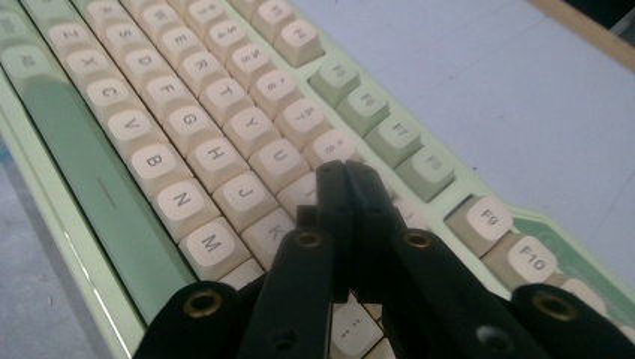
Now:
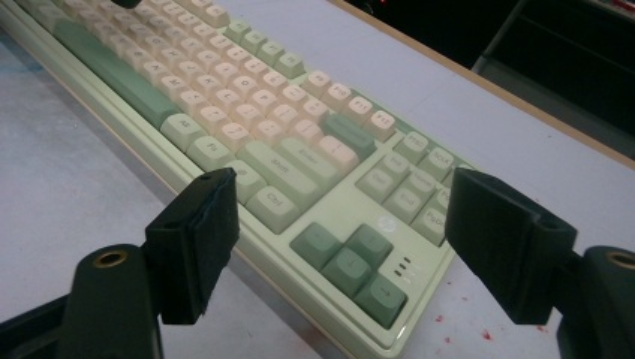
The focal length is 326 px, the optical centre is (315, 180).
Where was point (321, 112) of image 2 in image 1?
hidden
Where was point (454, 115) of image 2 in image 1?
out of view
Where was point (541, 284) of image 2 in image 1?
on the gripper
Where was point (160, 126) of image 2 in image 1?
out of view
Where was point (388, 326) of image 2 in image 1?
out of view
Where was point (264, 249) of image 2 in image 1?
out of view
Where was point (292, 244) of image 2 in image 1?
out of view
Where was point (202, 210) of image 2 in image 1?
on the gripper
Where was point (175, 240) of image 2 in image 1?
on the gripper
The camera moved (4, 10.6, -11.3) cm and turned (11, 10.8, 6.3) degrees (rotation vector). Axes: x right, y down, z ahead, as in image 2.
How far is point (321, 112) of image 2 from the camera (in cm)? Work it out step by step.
In image 1: hidden, so can't triangulate
Depth ≈ 21.4 cm
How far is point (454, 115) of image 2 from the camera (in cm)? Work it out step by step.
In image 1: out of view, so can't triangulate
Depth ≈ 33.7 cm
